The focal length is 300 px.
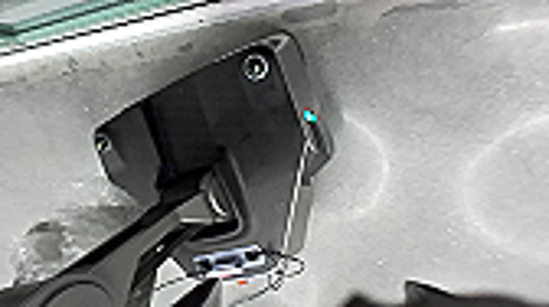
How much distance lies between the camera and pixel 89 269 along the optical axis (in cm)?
35.4

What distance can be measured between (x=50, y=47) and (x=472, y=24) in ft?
4.85

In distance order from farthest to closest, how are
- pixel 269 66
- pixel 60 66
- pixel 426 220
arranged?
1. pixel 60 66
2. pixel 426 220
3. pixel 269 66

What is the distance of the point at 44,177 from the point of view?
1377 millimetres

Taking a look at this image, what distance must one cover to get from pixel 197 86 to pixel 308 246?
0.67 m

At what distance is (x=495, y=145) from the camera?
2.693 feet

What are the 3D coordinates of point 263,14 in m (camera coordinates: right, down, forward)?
(-0.033, -0.432, 0.920)

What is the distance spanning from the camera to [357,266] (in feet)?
3.38

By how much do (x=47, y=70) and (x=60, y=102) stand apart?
13.9cm

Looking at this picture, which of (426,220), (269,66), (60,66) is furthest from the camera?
(60,66)

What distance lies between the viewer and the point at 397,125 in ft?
2.90

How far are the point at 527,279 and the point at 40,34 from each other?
5.970 feet

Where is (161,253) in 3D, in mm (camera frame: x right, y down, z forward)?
(-218, 195, 576)

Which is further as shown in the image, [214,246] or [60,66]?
[60,66]

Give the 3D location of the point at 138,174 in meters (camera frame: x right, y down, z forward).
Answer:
(-0.405, 0.064, 0.889)

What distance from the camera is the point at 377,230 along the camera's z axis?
38.52 inches

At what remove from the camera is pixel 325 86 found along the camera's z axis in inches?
36.07

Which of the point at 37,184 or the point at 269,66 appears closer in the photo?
the point at 269,66

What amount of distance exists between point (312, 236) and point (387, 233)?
0.25 m

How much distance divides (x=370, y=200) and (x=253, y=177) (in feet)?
1.39

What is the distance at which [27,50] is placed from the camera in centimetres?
122.9

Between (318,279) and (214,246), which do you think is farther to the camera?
(318,279)

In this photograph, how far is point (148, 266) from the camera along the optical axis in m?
0.54
